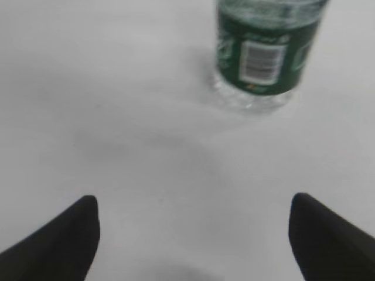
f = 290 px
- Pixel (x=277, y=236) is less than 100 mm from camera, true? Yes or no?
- No
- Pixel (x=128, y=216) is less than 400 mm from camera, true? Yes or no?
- Yes
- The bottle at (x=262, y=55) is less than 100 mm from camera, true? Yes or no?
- No
